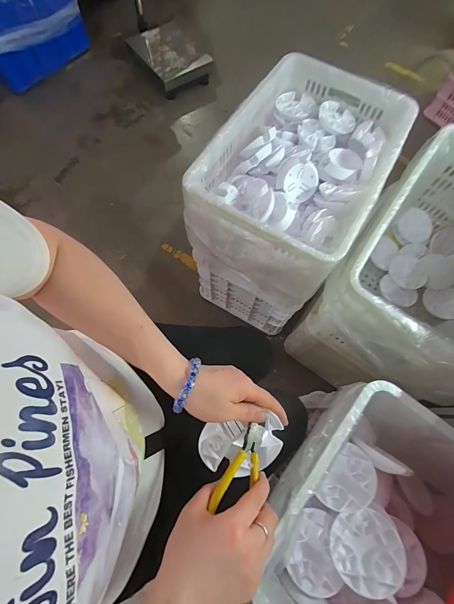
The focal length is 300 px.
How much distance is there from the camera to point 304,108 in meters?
0.831

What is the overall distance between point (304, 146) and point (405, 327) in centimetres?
50.7

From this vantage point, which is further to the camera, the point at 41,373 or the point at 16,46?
the point at 16,46

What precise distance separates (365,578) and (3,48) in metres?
2.131

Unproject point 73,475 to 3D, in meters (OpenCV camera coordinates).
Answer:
(-0.102, 0.116, 0.197)

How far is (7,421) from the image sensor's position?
17.3cm

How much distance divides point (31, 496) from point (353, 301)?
1.919ft

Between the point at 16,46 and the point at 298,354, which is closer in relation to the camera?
the point at 298,354

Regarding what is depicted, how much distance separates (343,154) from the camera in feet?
2.421

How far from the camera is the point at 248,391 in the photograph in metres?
0.341

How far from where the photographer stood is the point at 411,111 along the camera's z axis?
28.12 inches

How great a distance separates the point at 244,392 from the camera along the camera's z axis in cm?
33.9

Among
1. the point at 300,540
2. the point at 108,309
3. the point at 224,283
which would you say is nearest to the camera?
the point at 108,309

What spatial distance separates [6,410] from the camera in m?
0.175

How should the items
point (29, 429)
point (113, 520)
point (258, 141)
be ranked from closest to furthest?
point (29, 429) < point (113, 520) < point (258, 141)

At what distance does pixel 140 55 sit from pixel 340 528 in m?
2.117

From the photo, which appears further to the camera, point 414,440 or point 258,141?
point 258,141

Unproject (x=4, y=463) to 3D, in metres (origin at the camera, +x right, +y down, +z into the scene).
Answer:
(-0.122, 0.089, 0.163)

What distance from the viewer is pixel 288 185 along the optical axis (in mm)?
705

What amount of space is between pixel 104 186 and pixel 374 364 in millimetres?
1288

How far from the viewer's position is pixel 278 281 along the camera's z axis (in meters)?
0.697

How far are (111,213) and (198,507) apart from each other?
4.389 ft

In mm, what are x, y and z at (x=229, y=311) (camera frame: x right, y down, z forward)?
(8, 36, 1147)
